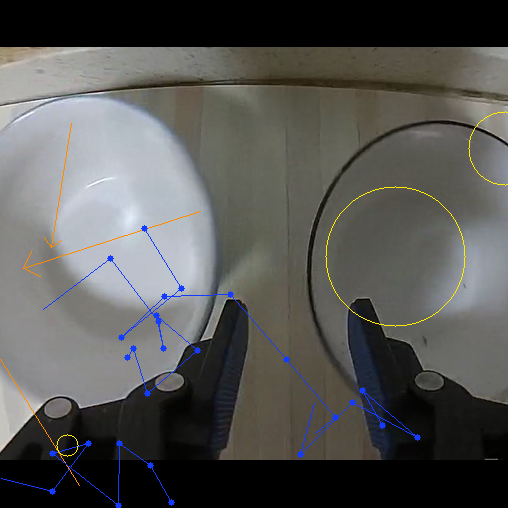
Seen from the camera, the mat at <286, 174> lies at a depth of 197 millimetres.
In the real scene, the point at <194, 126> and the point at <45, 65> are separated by 98 millimetres, point to point.
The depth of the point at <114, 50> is 166 millimetres.
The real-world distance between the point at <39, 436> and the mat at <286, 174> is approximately 168 millimetres.
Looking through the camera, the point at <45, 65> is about 172 millimetres away.
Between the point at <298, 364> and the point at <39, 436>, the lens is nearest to the point at <39, 436>.
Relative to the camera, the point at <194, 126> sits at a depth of 200 millimetres.
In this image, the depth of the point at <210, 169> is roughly 199 millimetres.
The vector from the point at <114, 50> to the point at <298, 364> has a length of 188 millimetres.
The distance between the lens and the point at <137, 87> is 204 millimetres.
